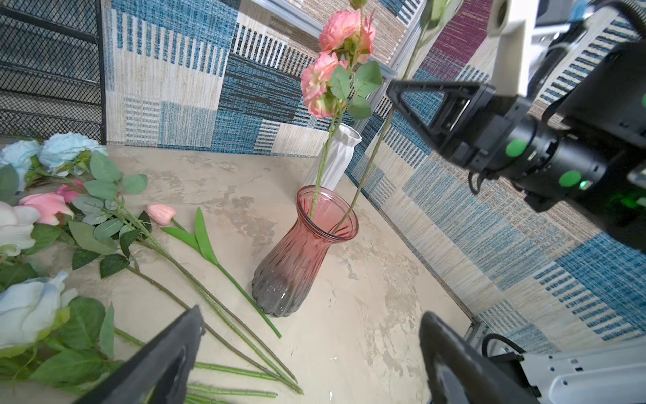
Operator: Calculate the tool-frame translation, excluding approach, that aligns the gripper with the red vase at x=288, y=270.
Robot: 38 millimeters left; 166 millimeters down
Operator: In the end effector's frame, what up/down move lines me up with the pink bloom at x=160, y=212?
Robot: 121 millimeters down
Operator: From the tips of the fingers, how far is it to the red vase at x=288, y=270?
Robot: 265 millimeters
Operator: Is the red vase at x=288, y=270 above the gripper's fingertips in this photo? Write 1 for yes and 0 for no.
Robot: 1
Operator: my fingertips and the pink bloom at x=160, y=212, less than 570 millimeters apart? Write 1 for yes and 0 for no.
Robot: 1
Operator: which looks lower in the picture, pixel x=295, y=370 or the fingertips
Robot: pixel x=295, y=370
